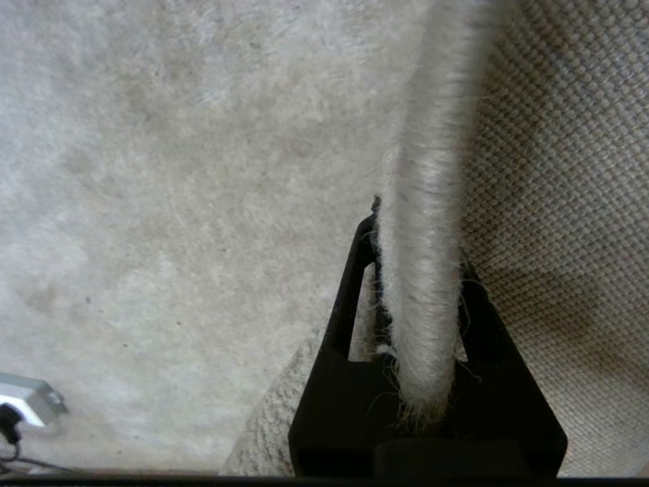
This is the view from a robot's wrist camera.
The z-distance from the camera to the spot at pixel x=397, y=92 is 223 millimetres.
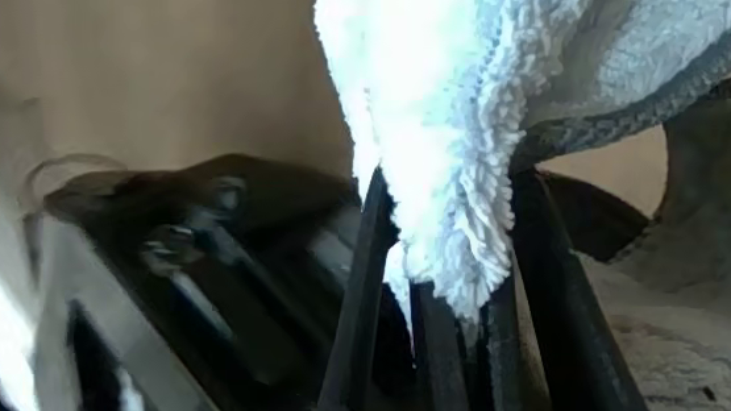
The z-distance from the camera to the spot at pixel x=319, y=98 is 727 millimetres.
